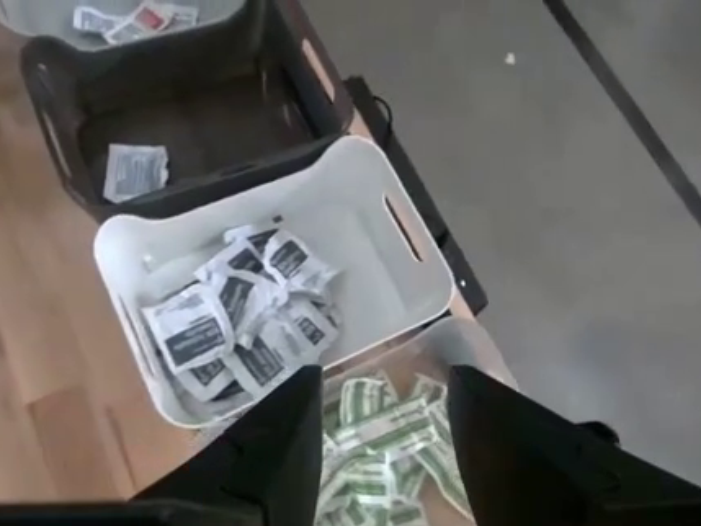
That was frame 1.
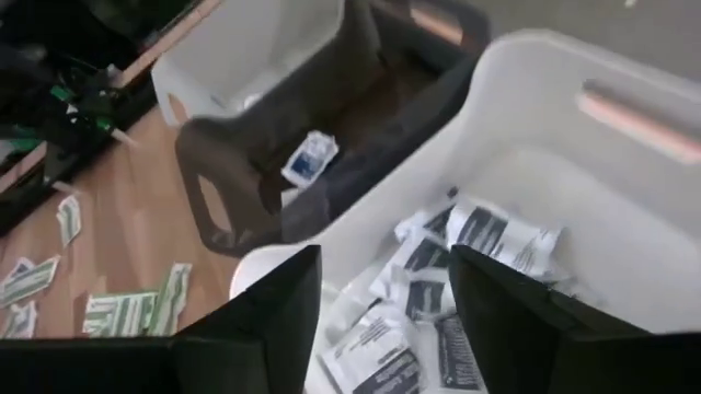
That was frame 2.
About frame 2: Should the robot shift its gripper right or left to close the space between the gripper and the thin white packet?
Right
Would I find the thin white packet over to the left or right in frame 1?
Left
